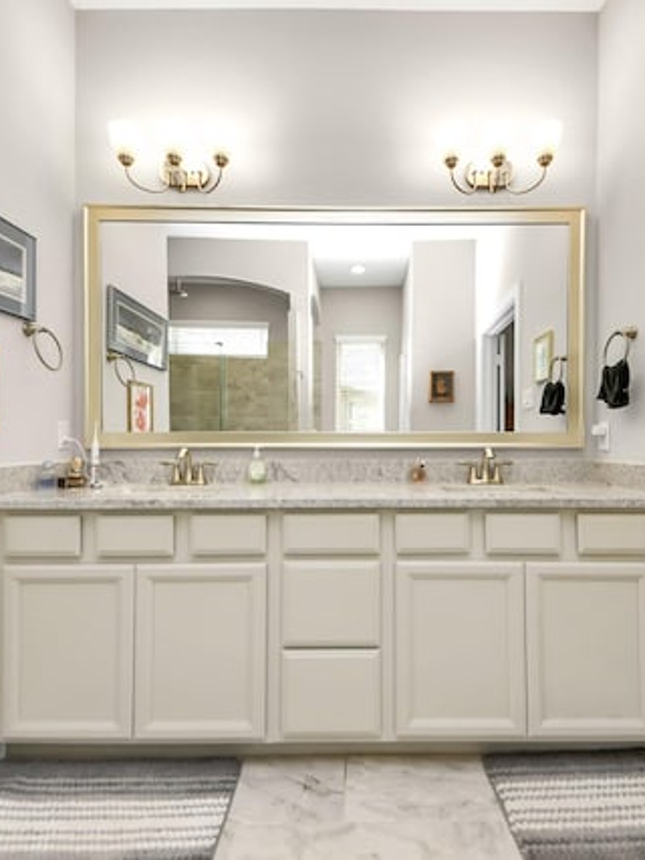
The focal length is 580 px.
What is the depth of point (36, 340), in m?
2.178
